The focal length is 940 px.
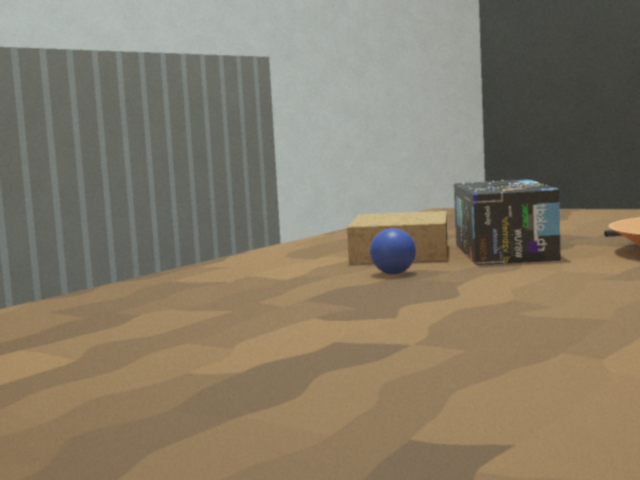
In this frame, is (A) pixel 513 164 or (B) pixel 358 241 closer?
(B) pixel 358 241

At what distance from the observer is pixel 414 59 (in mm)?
3981

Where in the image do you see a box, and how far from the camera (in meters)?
[507, 221], 0.835 meters

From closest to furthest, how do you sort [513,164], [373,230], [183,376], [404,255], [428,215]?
[183,376], [404,255], [373,230], [428,215], [513,164]

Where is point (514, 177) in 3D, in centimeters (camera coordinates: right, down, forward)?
(31.3, -10.1, 151.1)

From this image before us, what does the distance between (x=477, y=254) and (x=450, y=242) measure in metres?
0.158

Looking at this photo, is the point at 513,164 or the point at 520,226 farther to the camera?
the point at 513,164

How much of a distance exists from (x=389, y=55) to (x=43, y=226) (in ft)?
9.618

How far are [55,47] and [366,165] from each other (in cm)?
134.6

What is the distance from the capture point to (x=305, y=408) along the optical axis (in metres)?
0.451

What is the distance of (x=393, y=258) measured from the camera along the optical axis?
0.796m

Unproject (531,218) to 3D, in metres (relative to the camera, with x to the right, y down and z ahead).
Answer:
(0.188, -0.019, 0.834)

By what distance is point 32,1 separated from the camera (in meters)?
3.127

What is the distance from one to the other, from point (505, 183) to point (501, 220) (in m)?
0.100

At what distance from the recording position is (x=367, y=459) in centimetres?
37.9

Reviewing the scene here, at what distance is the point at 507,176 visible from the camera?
1.517 meters

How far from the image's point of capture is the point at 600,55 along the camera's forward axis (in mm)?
1407

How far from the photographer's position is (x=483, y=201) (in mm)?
833
